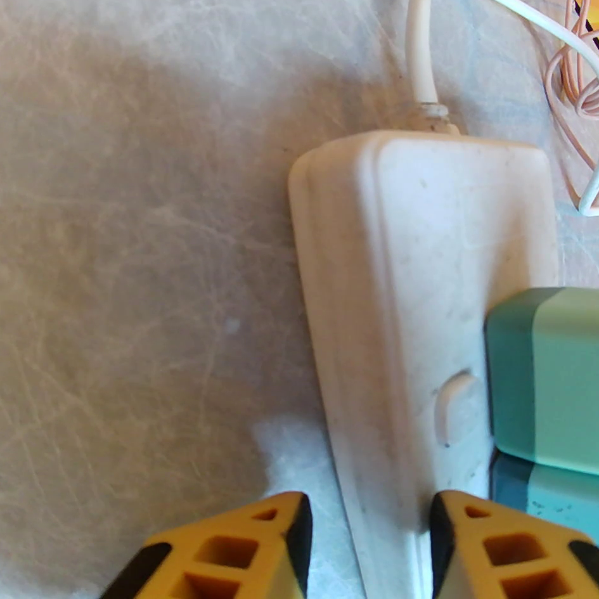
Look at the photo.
**Looking at the image, how far left or right of the fingertips is the teal plug seen at (585, 380)?**
2.2 inches to the right

**Which direction and how far sideways to align the fingertips with the white power strip seen at (414, 236)?**
0.6 inches to the right

**How far forward until the jaws are level with the white power strip seen at (414, 236)?**
approx. 0.5 inches

**How far from the camera would you say the teal plug seen at (585, 380) is?**
approx. 3.2 inches

**wrist view, how much up or down to line the jaws with the white power strip seen at (414, 236)?**
2.2 inches up

**In this camera frame, is the teal plug seen at (585, 380) above or below where the gripper is pointing, i.e. should it move up or down?**
up

